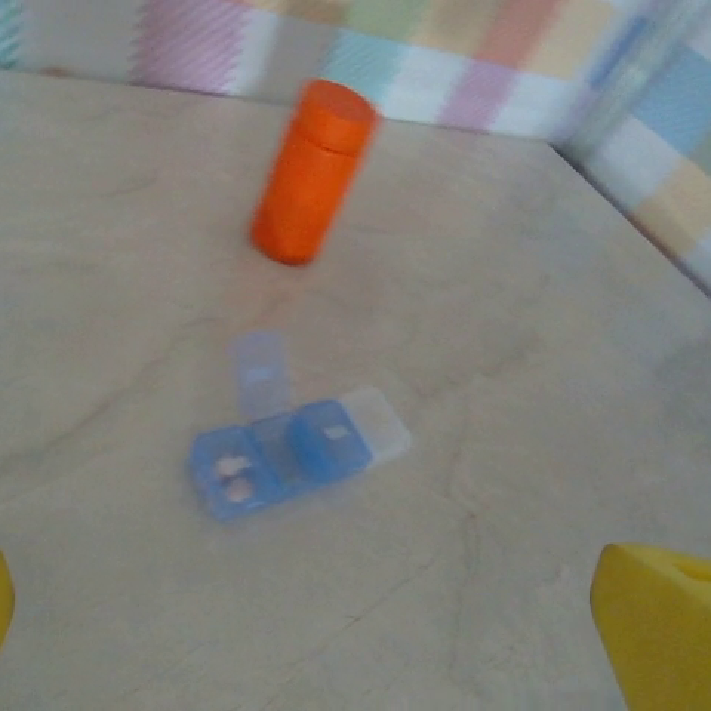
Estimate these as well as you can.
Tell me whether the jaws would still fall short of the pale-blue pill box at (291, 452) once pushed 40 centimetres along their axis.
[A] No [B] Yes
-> A
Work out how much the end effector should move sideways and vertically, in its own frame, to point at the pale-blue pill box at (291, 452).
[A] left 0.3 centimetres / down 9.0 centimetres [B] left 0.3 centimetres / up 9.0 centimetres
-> A
